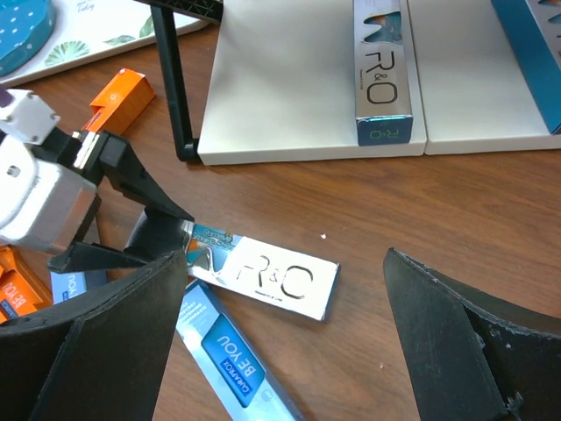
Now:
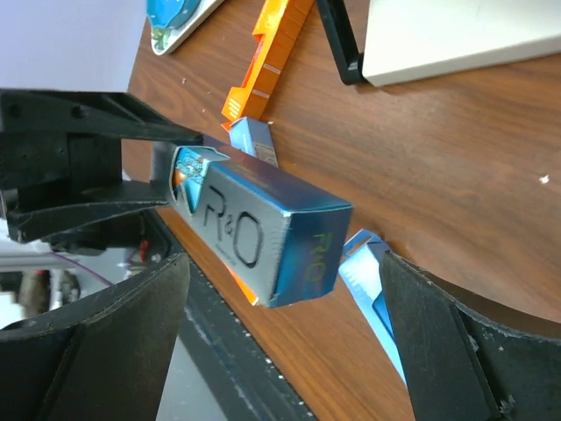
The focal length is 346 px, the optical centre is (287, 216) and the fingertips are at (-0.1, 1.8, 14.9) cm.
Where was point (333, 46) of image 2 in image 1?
[175, 127]
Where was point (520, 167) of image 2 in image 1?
[308, 228]
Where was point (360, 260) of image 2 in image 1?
[192, 299]
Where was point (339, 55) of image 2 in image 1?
[179, 135]
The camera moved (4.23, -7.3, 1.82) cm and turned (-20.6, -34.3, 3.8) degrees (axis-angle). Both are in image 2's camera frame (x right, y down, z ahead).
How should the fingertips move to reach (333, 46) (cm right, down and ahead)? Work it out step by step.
Match in image 1: (175, 127)
Lens distortion: small
Without the rotation = (175, 127) rotated by (20.6, 34.3, -3.8) degrees = (379, -25)
Parallax in y = -25 − 46 = -71 px
Pixels from centre = -25 − 216 = -241 px
Depth = (focal length × move down − pixels from centre × move ahead) / parallax = (346 × (-7.3) − (-241) × 1.82) / (-71) = (-2525.8 − (-438.62)) / (-71) = -2087.18 / (-71) = 29.4 cm
Right of the camera = (x − centre x) × depth / focal length = (333 − 287) × 29.4 / 346 = 3.9 cm
Down from the camera = (y − centre y) × depth / focal length = (46 − 216) × 29.4 / 346 = -14.4 cm
Offset = (right, down, depth) − fingertips = (3.9, -14.4, 29.4) − (-0.1, 1.8, 14.9) = (4.0, -16.2, 14.5) cm
Between the fingers? no
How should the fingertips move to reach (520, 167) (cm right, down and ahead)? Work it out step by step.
Match in image 1: (308, 228)
Lens distortion: small
Without the rotation = (308, 228) rotated by (20.6, 34.3, -3.8) degrees = (564, 69)
Parallax in y = 69 − 167 = -98 px
Pixels from centre = 69 − 216 = -147 px
Depth = (focal length × move down − pixels from centre × move ahead) / parallax = (346 × (-7.3) − (-147) × 1.82) / (-98) = (-2525.8 − (-267.54)) / (-98) = -2258.26 / (-98) = 23.0 cm
Right of the camera ≈ 15.7 cm
Down from the camera ≈ -3.3 cm
Offset = (right, down, depth) − fingertips = (15.7, -3.3, 23.0) − (-0.1, 1.8, 14.9) = (15.8, -5.1, 8.1) cm
Between the fingers? no
